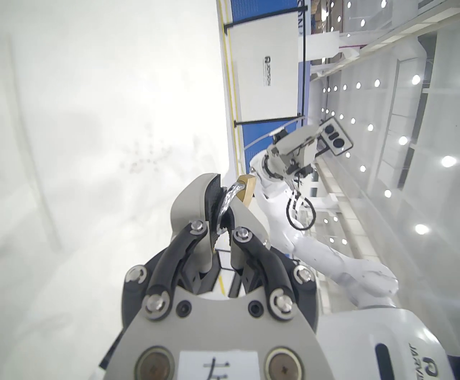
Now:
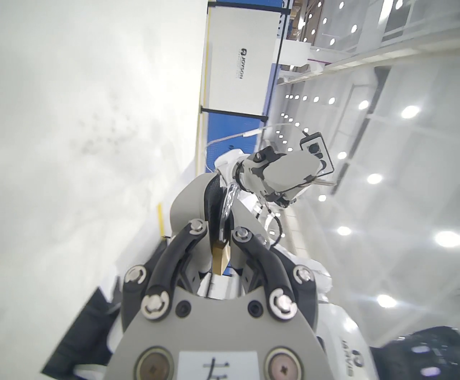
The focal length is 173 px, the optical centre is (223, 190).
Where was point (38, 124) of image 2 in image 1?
[96, 154]
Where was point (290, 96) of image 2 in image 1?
[328, 89]
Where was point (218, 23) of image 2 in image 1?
[237, 41]
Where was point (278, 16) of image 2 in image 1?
[296, 15]
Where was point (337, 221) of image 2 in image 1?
[411, 218]
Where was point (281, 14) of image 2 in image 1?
[298, 13]
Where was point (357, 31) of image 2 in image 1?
[388, 5]
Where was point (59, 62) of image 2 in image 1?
[105, 108]
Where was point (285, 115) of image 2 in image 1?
[326, 110]
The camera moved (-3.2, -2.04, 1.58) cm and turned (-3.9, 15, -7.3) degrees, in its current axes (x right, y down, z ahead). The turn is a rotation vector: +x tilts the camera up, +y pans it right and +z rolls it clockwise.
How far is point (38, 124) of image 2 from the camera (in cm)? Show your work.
In image 1: (96, 154)
Lens distortion: too large to triangulate
Estimated depth ~ 12.9 cm
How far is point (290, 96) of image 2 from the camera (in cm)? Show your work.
In image 1: (328, 89)
Lens distortion: small
Corrected for the turn = (328, 89) rotated by (3.9, -15, 7.3) degrees = (287, 97)
Parallax in x = 287 - 290 = -3 px, too small to triangulate
Estimated depth ~ 659.3 cm
